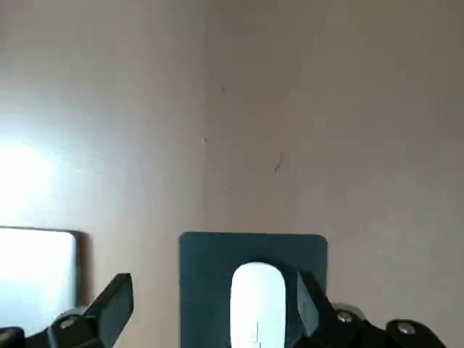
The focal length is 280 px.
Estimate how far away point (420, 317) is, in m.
0.304
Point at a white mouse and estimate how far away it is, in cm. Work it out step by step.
Position in the image: (258, 283)
Endpoints: (230, 305), (285, 305)
Size in the image = 285 - 230 = 55 px
True size ≈ 5.6 cm
Distance from the camera = focal length * true size / size in the image = 280 * 5.6 / 55 = 28.5 cm
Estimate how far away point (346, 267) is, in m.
0.309
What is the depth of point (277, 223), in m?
0.313
